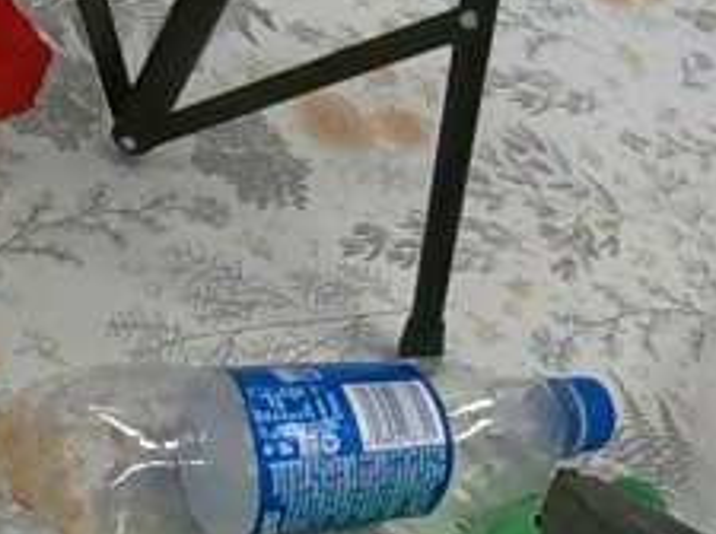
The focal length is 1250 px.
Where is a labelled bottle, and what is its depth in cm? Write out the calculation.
Location: (157, 465)
Opposite edges: (313, 367), (316, 532)
Size in the image = √((316 − 313)² + (532 − 367)²) = 165 px
Actual size ≈ 5.4 cm
Depth = focal length × actual size ÷ size in the image = 1250 × 5.4 ÷ 165 = 40.9 cm
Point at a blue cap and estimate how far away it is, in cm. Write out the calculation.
Location: (587, 402)
Opposite edges: (578, 375), (597, 449)
Size in the image = √((597 − 578)² + (449 − 375)²) = 76 px
Actual size ≈ 2.9 cm
Depth = focal length × actual size ÷ size in the image = 1250 × 2.9 ÷ 76 = 47.7 cm
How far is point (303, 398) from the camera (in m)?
0.41
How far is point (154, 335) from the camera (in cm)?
47.7
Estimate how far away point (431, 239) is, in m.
0.47
